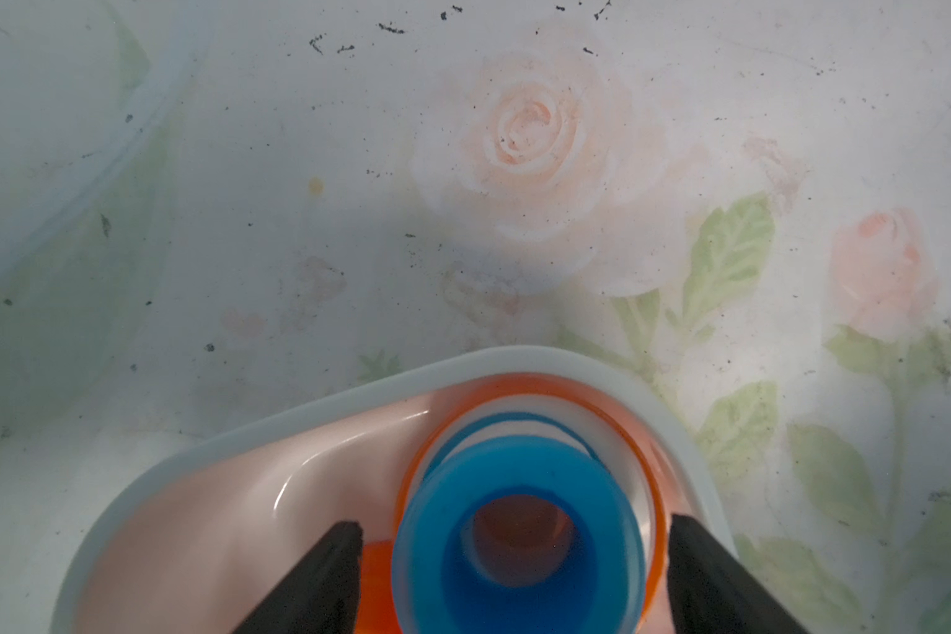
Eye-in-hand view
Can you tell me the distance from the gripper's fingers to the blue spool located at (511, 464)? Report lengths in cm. roughly 1.2 centimetres
